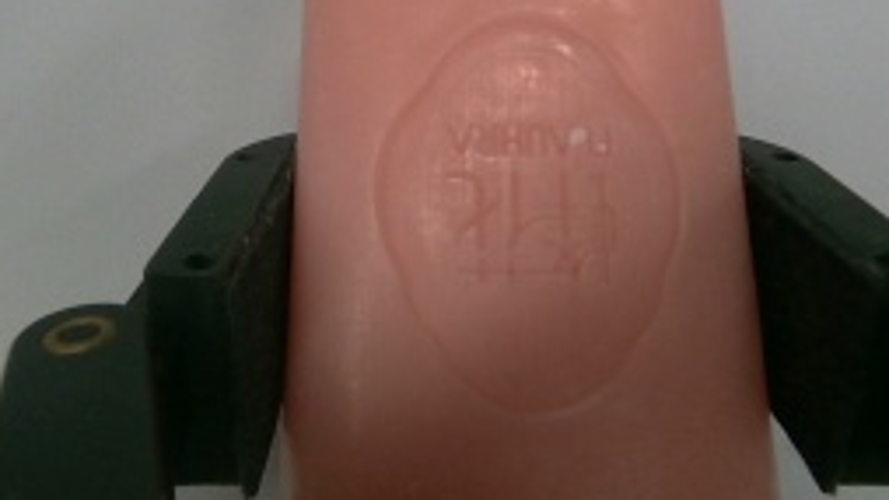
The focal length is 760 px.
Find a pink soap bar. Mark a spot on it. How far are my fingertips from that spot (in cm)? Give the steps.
Where the fingertips would meet: at (496, 190), depth ~ 11.2 cm
Pink soap bar: at (526, 403), depth ~ 6.8 cm
Forward = object depth - fingertip depth = 6.8 - 11.2 = -4.4 cm
Right of the fingertips ~ -0.1 cm
Down from the fingertips ~ 1.7 cm
Distance = sqrt(forward**2 + right**2 + down**2) = sqrt((-4.4)**2 + (-0.1)**2 + 1.7**2) = 4.7 cm
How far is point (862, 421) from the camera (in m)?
0.067
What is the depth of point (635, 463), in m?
0.068
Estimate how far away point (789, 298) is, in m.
0.074
